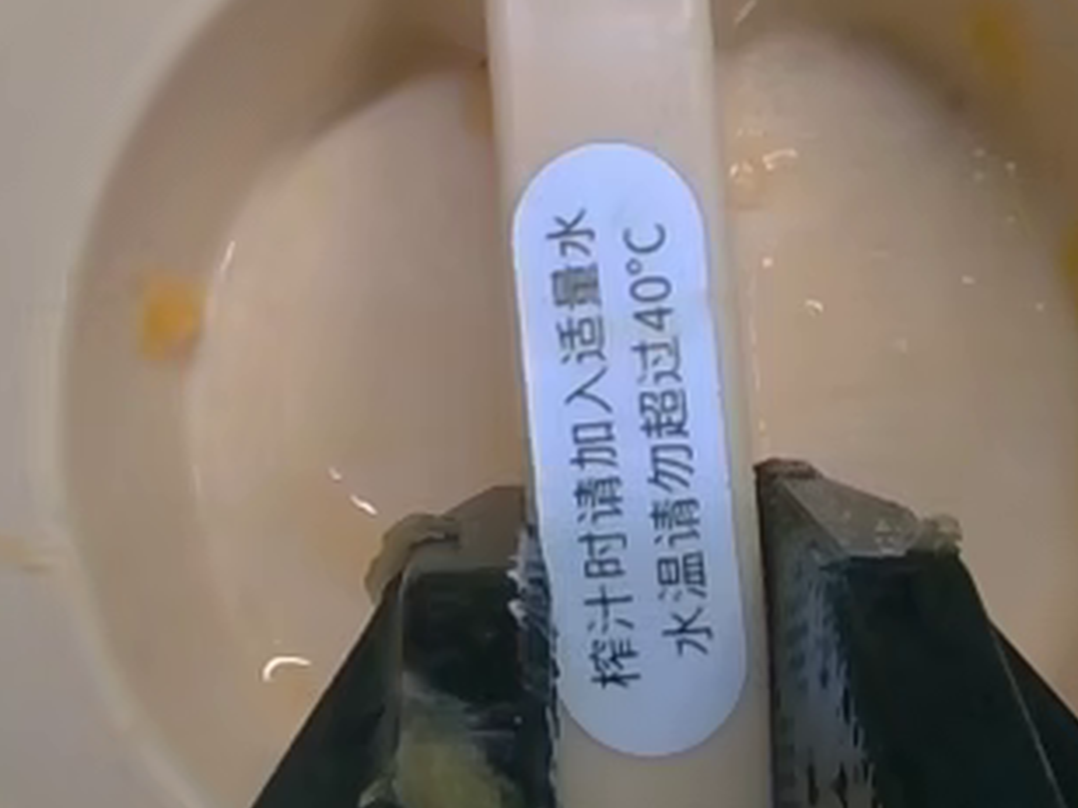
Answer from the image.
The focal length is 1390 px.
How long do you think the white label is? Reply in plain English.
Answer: Best guess, 4.3 cm.
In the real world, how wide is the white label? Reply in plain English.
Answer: I'd estimate 1.3 cm.
